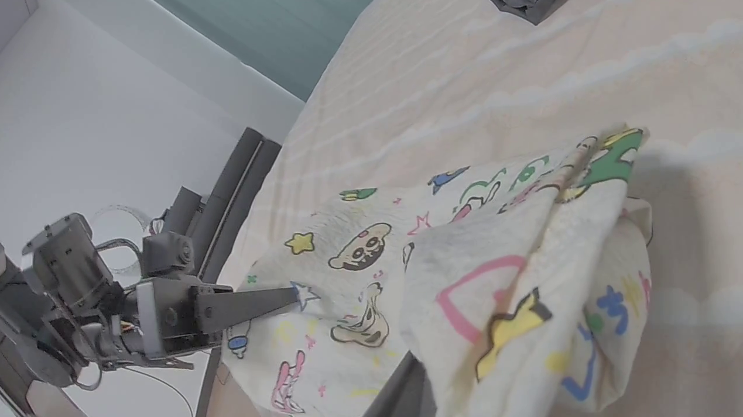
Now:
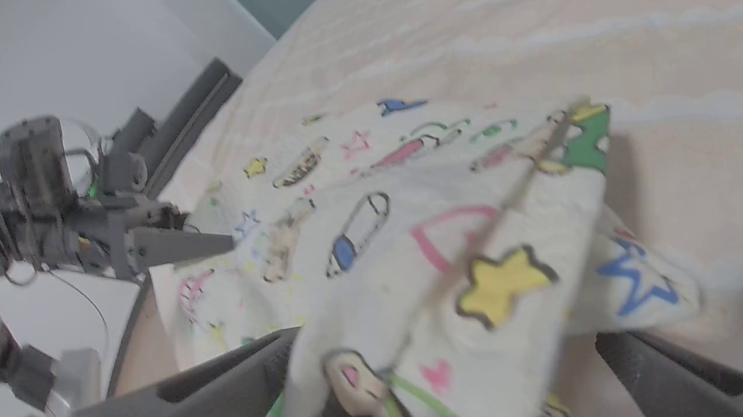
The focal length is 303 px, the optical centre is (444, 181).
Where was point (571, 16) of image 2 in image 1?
[598, 52]
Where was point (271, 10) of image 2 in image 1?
[294, 75]
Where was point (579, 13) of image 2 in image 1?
[604, 48]
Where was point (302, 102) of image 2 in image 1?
[348, 170]
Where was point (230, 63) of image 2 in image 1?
[263, 131]
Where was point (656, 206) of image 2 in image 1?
[717, 249]
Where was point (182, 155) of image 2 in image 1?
[232, 225]
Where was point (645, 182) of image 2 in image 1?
[704, 225]
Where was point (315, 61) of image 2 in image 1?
[350, 125]
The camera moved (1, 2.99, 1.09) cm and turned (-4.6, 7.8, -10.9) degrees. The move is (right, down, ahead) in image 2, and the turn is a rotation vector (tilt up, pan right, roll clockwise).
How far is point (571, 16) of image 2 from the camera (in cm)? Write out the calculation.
Same point in image 1: (598, 52)
Lens distortion: too large to triangulate
Depth ≈ 19.2 cm
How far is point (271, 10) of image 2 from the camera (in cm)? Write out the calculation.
Same point in image 1: (294, 75)
Lens distortion: too large to triangulate
Depth ≈ 191.3 cm
